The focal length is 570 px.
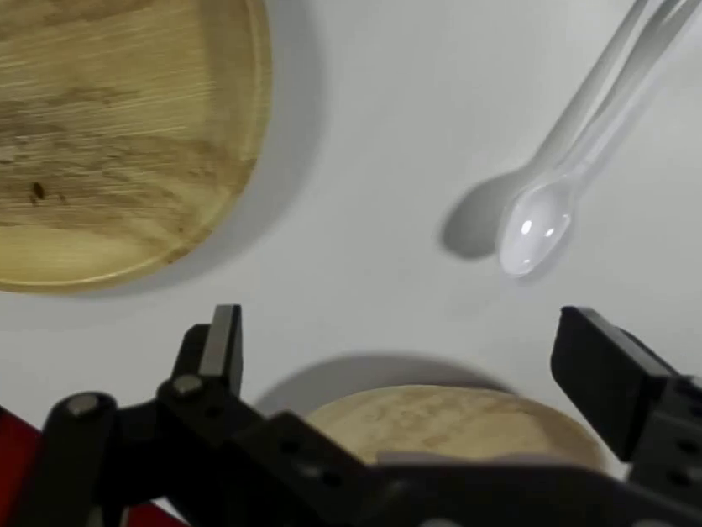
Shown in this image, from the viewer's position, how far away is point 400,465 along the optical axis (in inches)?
3.47

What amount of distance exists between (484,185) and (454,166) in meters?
0.022

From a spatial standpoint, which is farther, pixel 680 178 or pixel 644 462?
pixel 680 178

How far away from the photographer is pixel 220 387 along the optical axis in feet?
0.366

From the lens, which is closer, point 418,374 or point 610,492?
point 610,492

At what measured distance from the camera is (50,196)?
0.294 m

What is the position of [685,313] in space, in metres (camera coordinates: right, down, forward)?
(0.213, 0.032, 0.399)

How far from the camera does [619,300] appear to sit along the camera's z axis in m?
0.387

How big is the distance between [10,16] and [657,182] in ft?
1.133

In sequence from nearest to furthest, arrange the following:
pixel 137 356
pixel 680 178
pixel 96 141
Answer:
pixel 96 141
pixel 680 178
pixel 137 356

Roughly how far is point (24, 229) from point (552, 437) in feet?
1.251

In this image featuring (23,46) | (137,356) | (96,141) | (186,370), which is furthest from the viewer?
(137,356)

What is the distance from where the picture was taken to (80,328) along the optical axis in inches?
13.78

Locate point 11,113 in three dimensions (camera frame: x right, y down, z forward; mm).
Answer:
(-169, -75, 268)

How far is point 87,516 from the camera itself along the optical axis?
0.251ft

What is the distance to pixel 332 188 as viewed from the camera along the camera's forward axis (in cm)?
31.8

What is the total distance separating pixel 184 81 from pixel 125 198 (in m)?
0.075

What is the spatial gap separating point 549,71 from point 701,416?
0.225 metres

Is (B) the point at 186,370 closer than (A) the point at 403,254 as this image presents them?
Yes

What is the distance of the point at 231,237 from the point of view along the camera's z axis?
0.327m

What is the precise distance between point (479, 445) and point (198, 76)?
0.333 meters

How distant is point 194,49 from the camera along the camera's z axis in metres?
0.261

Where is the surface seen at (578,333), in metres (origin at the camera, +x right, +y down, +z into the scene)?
(0.058, 0.018, 0.156)
